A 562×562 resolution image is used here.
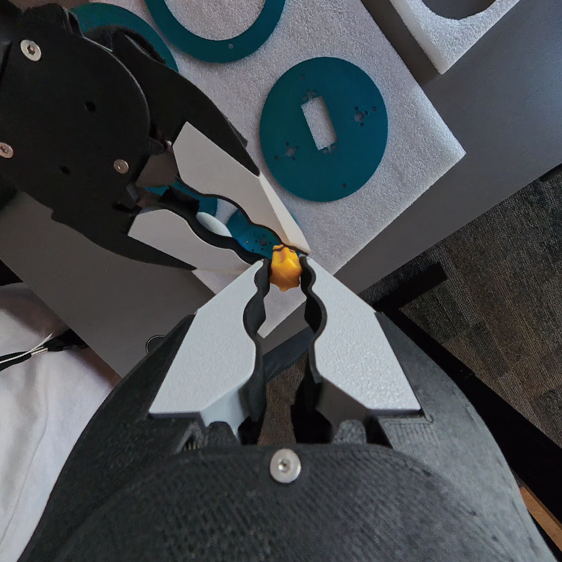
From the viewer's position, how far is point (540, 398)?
112.9 centimetres

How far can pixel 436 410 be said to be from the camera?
6.2 centimetres

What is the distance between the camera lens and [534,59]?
0.761 feet

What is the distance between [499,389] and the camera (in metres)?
1.12

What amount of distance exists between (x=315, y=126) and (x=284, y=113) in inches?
1.21

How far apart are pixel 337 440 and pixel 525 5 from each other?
0.38 meters

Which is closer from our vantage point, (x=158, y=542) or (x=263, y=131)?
(x=158, y=542)

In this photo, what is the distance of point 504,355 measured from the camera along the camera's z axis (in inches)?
42.41

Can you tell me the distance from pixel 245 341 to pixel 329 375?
29mm

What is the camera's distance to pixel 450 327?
1.05 metres

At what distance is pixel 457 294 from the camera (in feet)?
3.32

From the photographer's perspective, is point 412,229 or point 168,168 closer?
point 168,168

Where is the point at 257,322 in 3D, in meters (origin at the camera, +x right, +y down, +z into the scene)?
(-0.009, 0.017, 0.106)

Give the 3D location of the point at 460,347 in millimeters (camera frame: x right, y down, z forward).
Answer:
(767, 281, 1070)

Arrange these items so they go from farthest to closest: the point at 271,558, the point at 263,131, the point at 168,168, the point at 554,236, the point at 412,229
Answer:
the point at 554,236
the point at 412,229
the point at 263,131
the point at 168,168
the point at 271,558

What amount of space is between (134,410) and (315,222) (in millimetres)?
233

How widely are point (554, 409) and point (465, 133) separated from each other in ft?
5.23

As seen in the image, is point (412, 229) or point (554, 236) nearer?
point (412, 229)

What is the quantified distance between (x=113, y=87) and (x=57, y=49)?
0.061 ft

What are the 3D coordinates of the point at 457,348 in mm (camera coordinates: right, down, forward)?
(758, 289, 1073)

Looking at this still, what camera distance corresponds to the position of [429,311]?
1.03 metres

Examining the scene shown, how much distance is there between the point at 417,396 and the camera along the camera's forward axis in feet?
0.21

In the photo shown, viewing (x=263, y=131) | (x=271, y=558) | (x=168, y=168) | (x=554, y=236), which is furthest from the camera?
(x=554, y=236)
